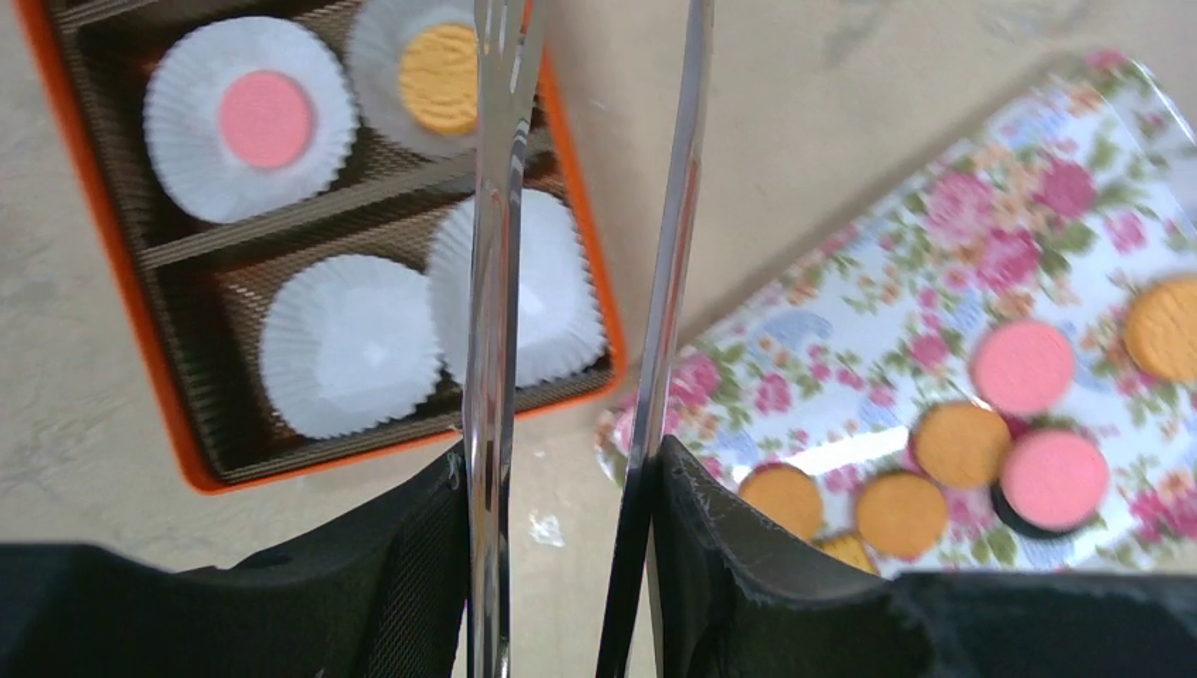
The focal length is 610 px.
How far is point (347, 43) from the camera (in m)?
0.27
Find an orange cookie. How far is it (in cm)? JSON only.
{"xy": [439, 78], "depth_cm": 27.3}
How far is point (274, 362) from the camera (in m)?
0.29
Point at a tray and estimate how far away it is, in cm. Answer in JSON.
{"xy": [875, 325], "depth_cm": 28.8}
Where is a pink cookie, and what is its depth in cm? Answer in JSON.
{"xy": [266, 119], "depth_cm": 28.3}
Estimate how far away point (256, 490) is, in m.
0.32
